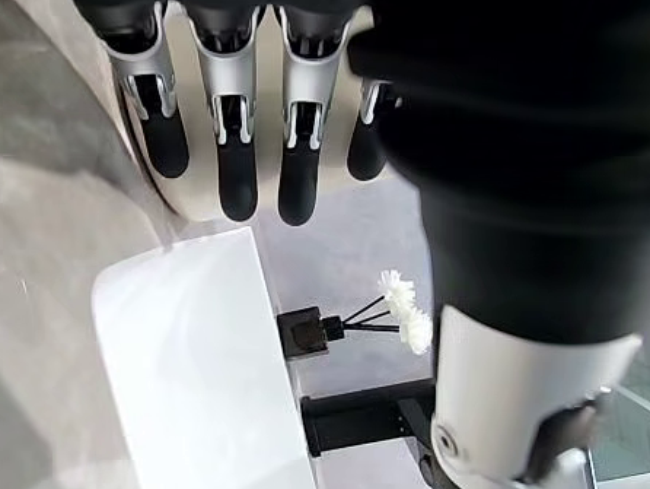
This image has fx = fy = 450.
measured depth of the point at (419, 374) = 568 mm
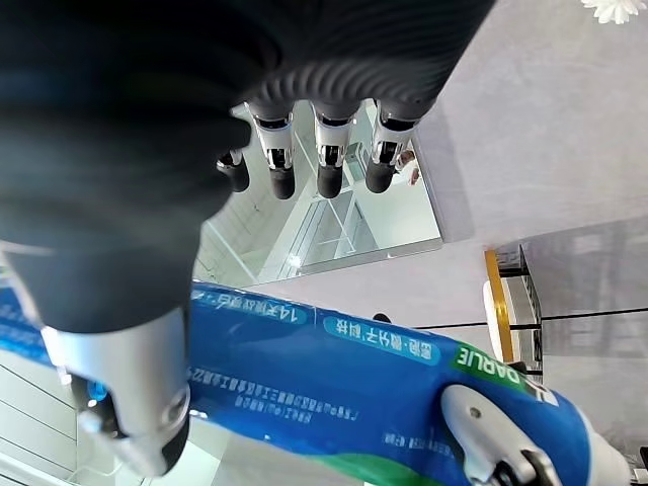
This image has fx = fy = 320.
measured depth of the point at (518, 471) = 98 mm
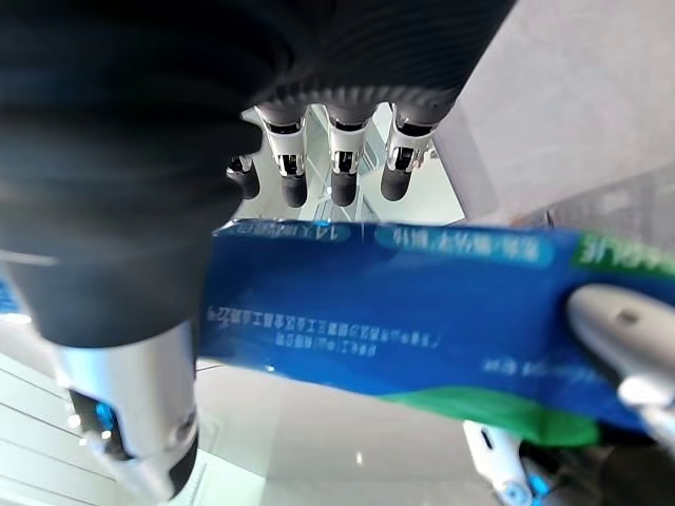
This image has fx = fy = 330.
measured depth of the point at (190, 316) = 78 mm
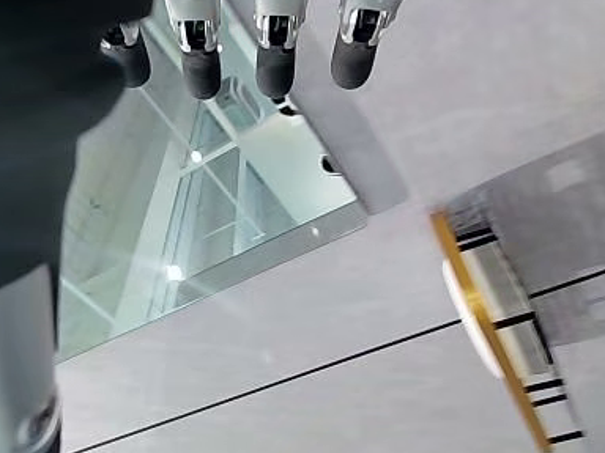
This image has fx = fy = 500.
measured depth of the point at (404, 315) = 683 mm
